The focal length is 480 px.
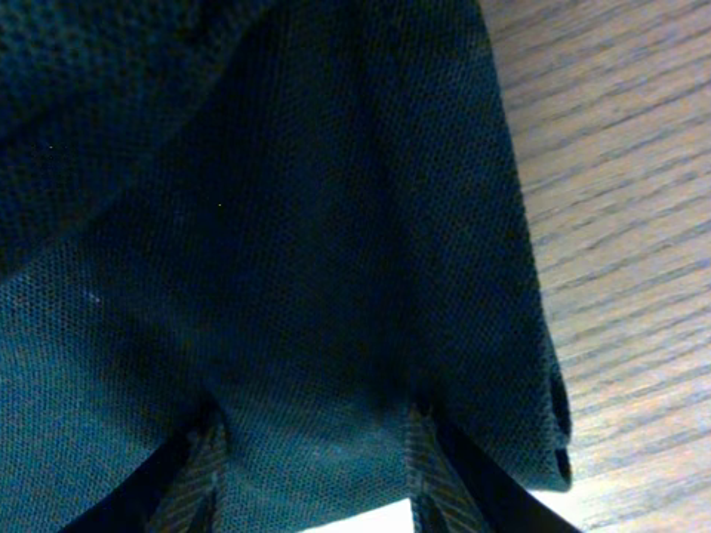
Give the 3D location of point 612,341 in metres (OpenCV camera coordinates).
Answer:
(0.050, 0.015, 0.098)

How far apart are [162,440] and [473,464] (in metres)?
0.06

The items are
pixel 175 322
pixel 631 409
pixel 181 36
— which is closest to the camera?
pixel 181 36

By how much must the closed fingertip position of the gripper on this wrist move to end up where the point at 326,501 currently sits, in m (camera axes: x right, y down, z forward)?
(0.003, 0.015, 0.006)

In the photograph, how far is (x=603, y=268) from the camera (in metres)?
0.09

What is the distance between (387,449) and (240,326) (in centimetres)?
4.0

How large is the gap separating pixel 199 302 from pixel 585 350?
74mm

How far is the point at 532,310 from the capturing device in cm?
8.4

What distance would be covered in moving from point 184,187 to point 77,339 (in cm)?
3.4

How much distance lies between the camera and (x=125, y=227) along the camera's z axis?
0.07 metres

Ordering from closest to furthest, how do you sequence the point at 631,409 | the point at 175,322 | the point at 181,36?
the point at 181,36 < the point at 175,322 < the point at 631,409

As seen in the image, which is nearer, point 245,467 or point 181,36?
point 181,36

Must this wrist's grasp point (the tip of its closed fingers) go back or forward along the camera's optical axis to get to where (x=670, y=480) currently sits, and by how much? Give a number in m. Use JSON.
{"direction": "forward", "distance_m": 0.021}

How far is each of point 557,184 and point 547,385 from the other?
0.04 metres

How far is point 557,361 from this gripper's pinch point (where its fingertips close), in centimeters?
5.0

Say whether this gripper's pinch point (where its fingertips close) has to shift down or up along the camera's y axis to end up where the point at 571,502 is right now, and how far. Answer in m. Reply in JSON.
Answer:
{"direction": "down", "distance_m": 0.020}

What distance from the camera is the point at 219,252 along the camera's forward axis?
78 mm

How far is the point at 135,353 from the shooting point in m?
0.08

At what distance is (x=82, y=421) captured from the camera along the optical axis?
88 millimetres

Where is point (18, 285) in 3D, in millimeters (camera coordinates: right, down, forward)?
(-56, 3, 75)

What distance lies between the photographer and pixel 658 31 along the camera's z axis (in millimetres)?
76

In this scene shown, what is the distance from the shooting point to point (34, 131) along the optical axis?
0.06m

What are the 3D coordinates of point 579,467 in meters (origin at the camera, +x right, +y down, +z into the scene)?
(0.049, 0.044, 0.111)

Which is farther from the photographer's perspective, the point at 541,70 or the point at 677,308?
the point at 677,308

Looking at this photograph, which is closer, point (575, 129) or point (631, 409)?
point (575, 129)

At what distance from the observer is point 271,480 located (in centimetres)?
9.6
